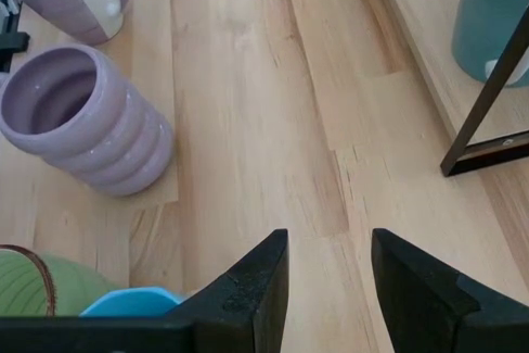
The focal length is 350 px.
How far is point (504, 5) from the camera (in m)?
0.21
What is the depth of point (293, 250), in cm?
28.0
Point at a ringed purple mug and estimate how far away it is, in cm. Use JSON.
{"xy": [76, 117], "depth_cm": 22.5}
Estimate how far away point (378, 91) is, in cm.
32.6
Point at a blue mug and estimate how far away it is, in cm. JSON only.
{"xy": [494, 3], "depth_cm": 21.2}
